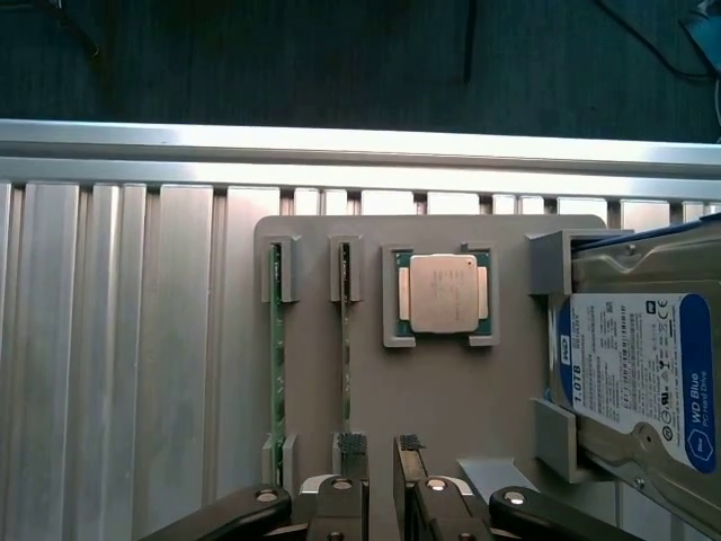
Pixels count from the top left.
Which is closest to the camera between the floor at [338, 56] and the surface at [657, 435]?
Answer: The closer one is the surface at [657, 435].
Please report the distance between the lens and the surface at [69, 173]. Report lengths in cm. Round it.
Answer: That's 26 centimeters.
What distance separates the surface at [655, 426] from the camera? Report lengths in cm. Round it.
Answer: It's 17 centimeters away.
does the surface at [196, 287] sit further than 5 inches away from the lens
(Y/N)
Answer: Y
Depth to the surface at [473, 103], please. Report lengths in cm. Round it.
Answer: 114 centimeters or so.
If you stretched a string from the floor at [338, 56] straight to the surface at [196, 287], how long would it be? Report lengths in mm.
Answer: Estimated: 1038 millimeters.
